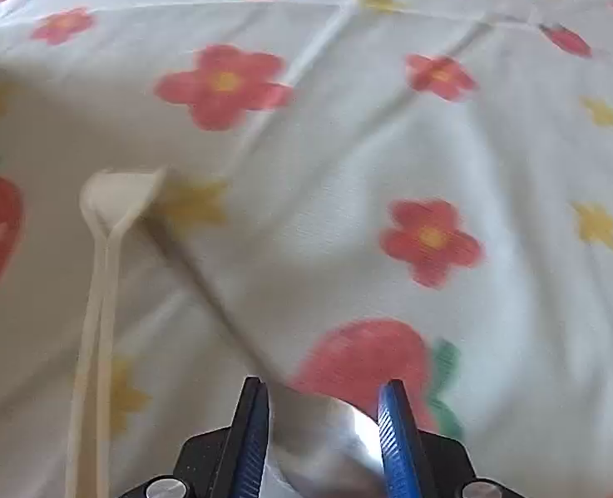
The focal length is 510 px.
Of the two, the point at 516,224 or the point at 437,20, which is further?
the point at 437,20

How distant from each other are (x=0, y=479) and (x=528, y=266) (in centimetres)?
18.8

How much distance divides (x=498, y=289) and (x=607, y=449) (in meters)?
0.07

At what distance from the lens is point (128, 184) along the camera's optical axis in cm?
15.6

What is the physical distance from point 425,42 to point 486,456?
19.6 cm

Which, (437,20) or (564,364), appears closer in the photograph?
(564,364)

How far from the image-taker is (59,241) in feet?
0.54

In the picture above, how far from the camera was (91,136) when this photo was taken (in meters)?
0.19

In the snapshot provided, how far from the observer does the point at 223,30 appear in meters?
0.23

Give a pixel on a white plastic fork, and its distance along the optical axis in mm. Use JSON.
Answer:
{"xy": [97, 291], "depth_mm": 155}

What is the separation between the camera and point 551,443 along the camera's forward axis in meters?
0.14

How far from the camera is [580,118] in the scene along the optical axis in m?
0.22

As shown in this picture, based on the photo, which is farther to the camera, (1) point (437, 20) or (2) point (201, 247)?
(1) point (437, 20)

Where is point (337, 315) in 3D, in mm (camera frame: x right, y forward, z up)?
(9, 157, -20)

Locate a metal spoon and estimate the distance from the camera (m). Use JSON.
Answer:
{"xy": [327, 449], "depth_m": 0.129}

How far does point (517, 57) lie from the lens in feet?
0.80

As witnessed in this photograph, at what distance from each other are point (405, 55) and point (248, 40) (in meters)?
0.07

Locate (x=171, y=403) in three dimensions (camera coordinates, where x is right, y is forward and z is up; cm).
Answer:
(-3.9, 13.8, -4.4)

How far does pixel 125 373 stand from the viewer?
0.14m
